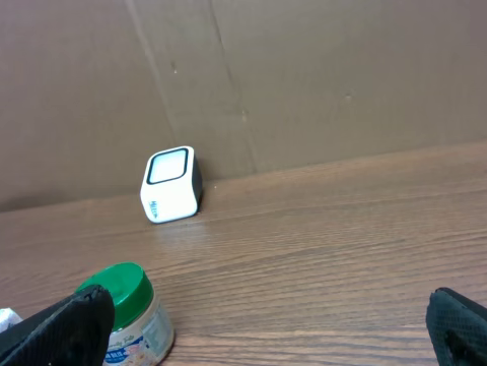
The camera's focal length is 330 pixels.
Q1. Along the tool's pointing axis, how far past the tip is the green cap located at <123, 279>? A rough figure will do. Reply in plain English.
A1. The green cap located at <123, 279>: 16 cm.

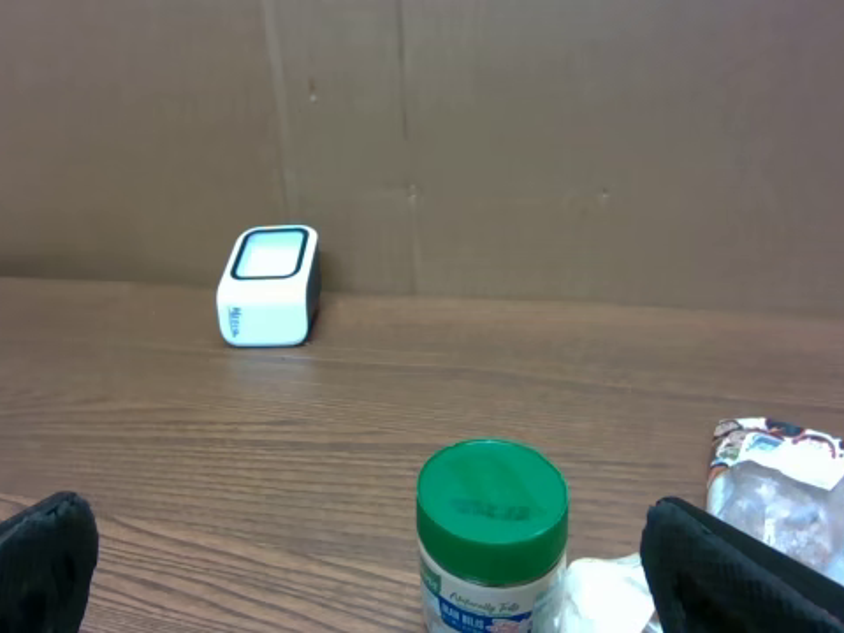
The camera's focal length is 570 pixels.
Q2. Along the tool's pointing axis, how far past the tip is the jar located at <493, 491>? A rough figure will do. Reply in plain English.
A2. The jar located at <493, 491>: 12 cm.

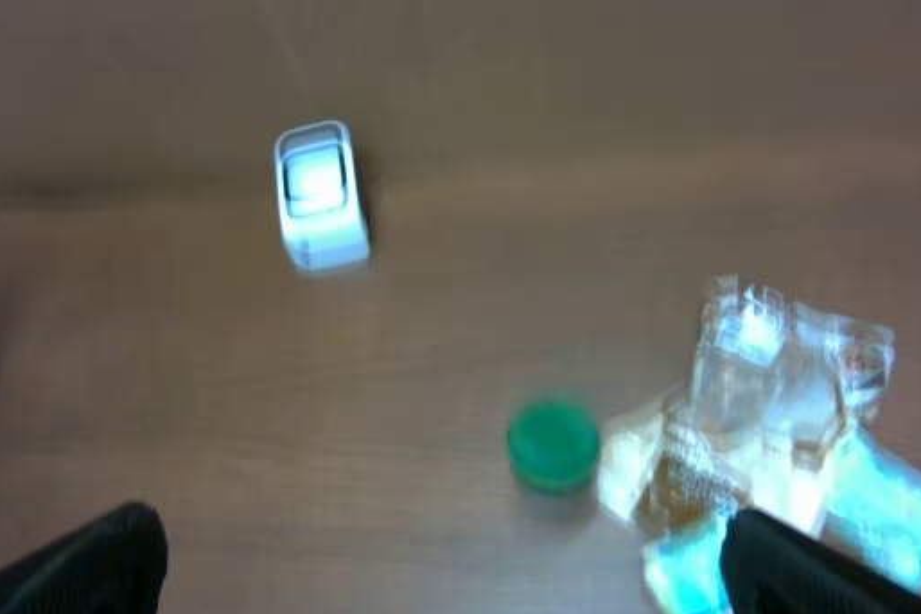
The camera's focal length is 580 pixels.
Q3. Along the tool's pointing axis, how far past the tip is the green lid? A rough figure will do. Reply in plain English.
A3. The green lid: 27 cm.

